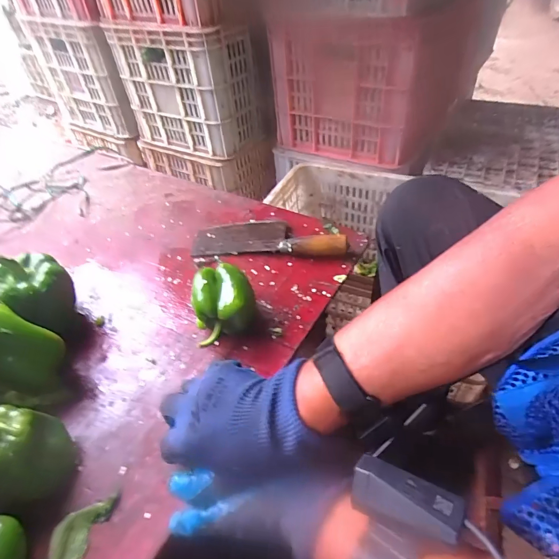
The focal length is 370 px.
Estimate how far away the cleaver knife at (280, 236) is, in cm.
59.0
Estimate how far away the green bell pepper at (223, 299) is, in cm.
46.2
